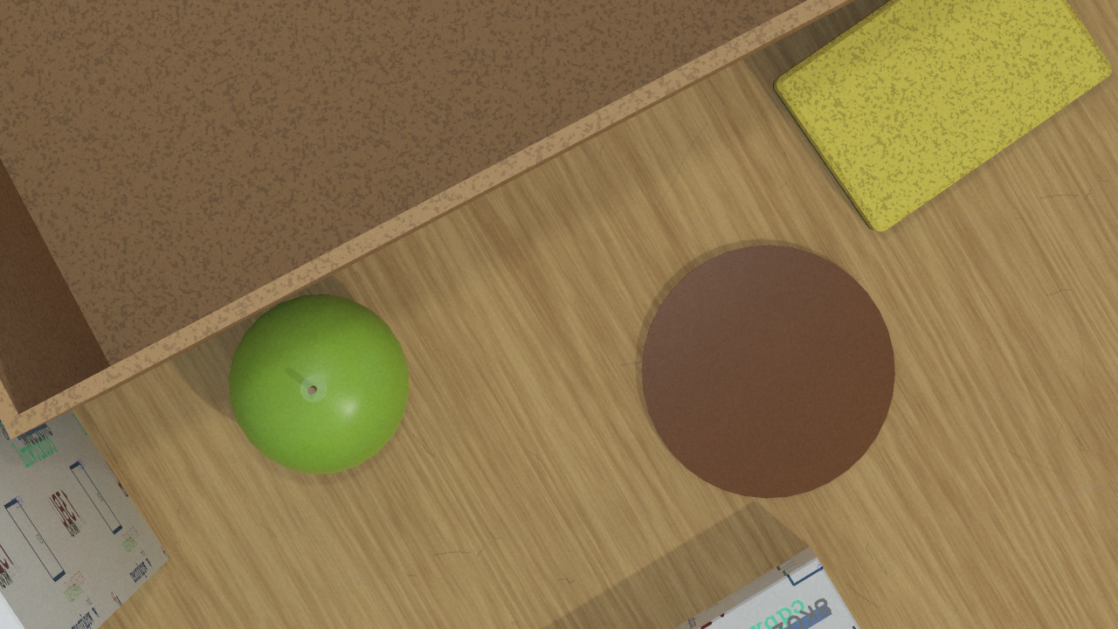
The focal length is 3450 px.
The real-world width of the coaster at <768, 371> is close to 0.1 m.
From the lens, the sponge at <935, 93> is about 1.2 m away.
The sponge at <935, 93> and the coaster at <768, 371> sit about 0.1 m from each other.
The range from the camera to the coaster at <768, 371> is 1.2 m.
